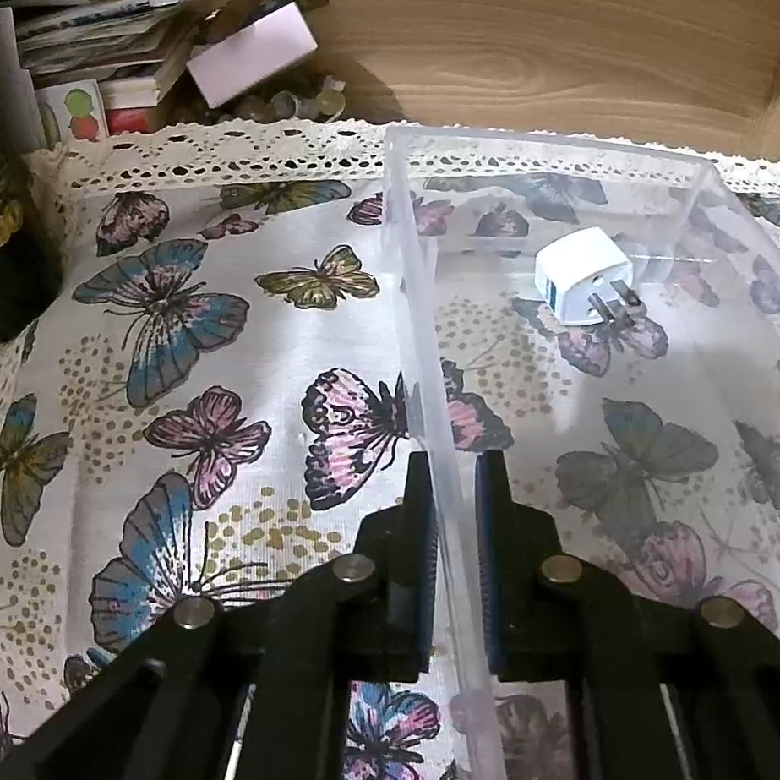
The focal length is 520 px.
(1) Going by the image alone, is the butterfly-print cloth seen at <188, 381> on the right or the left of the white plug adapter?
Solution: Left
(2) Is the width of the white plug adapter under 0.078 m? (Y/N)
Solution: Y
